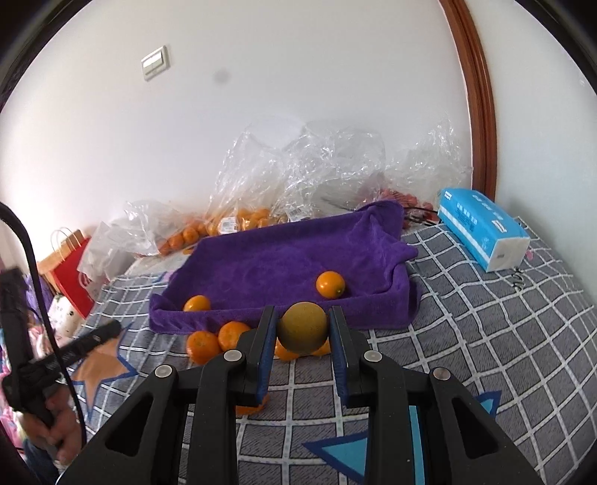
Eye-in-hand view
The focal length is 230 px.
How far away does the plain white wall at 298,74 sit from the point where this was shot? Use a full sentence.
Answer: The range from the camera to the plain white wall at 298,74 is 396 mm.
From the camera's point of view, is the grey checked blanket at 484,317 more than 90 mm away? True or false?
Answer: true
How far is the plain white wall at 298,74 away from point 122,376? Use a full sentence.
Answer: The Euclidean distance from the plain white wall at 298,74 to point 122,376 measures 641 mm.
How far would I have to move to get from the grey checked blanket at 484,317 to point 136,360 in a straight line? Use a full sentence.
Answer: Between the grey checked blanket at 484,317 and point 136,360, the distance is 432 mm.
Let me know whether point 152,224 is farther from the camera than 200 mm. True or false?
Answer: true
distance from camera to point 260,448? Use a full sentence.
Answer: The z-distance from the camera to point 260,448 is 135 mm.
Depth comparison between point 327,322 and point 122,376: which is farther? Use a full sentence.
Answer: Of point 327,322 and point 122,376, the camera is farther from point 122,376.
